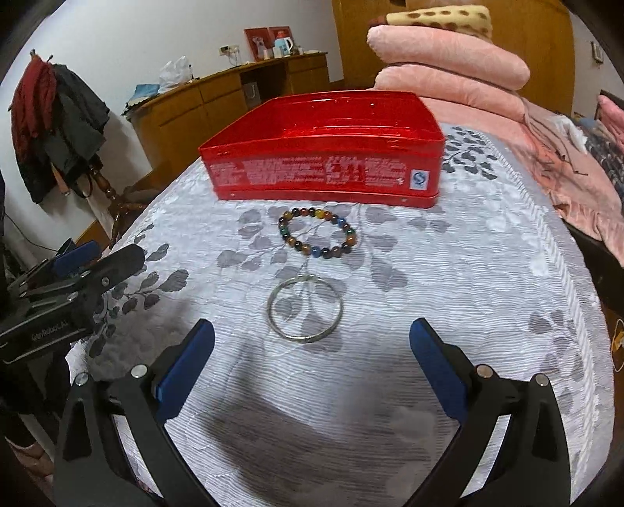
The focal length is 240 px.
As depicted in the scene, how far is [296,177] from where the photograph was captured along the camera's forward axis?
217 millimetres

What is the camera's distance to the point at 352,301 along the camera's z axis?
0.500 ft

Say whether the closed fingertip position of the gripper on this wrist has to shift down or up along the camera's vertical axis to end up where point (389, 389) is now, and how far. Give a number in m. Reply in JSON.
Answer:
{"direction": "down", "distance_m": 0.035}

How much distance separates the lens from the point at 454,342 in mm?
119

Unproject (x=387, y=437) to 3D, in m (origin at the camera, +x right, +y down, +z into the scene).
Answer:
(0.037, 0.092, 0.091)

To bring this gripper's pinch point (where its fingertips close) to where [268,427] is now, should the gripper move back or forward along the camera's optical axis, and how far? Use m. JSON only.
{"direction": "back", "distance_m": 0.026}

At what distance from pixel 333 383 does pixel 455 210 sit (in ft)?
0.602

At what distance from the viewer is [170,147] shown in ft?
4.048

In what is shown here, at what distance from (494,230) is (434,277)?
0.296 feet

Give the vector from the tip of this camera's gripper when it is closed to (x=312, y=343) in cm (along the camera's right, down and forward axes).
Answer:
(-0.2, 1.5, 0.8)

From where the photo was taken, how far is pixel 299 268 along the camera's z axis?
0.178 metres

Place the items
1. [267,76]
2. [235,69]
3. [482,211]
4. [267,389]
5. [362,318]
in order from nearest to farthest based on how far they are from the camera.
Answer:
[267,389], [362,318], [482,211], [235,69], [267,76]

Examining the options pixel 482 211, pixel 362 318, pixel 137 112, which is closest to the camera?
pixel 362 318

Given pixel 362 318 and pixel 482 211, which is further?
pixel 482 211

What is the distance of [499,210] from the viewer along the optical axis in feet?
0.614

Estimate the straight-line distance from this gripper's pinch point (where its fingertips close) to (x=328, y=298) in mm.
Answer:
31

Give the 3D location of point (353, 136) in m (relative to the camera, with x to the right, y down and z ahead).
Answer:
(0.033, -0.095, 0.172)

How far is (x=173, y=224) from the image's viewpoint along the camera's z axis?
24.8 cm

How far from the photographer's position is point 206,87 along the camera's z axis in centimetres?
123.1

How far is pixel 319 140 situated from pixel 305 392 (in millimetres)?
182

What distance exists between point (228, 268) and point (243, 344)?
7.0 centimetres

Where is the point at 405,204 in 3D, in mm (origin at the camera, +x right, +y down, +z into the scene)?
(86, -47, 207)

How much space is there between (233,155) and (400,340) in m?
0.213

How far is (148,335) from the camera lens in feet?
0.496

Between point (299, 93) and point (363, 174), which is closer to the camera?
point (363, 174)

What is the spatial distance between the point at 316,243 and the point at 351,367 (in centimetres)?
10.1

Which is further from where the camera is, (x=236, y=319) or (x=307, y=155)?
(x=307, y=155)
